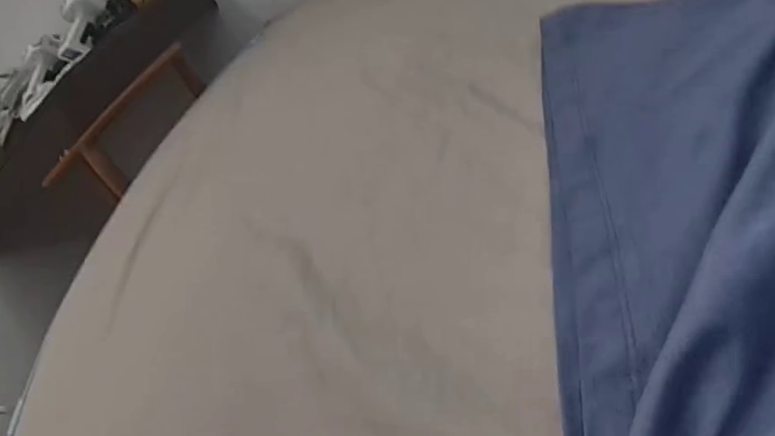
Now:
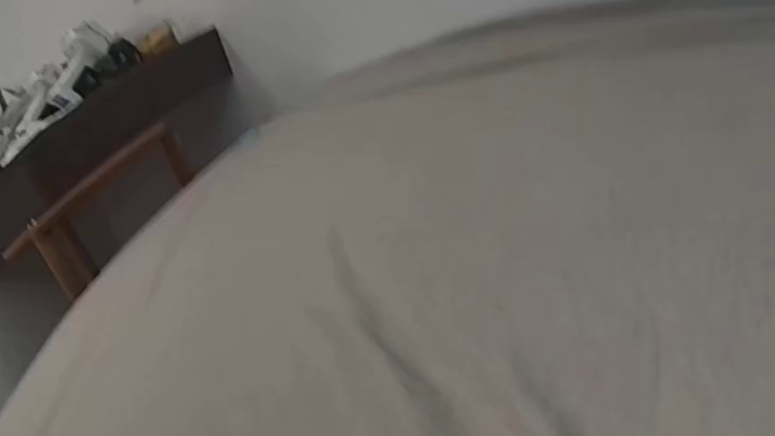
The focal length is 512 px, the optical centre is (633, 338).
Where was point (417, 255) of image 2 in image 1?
[462, 13]
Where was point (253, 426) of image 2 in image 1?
[379, 91]
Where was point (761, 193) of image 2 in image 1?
out of view
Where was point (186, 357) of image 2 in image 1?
[299, 105]
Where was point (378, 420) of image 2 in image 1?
[466, 58]
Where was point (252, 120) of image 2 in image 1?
[239, 43]
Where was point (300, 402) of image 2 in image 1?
[410, 72]
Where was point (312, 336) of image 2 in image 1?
[404, 56]
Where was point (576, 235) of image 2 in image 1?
out of view
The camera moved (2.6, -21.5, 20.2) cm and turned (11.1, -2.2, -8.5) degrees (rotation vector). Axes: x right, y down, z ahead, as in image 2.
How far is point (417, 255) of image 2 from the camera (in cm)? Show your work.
Same point in image 1: (462, 13)
Lens distortion: too large to triangulate
Estimated depth ~ 31.3 cm
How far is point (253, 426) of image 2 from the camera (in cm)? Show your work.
Same point in image 1: (379, 91)
Lens distortion: too large to triangulate
Estimated depth ~ 22.4 cm
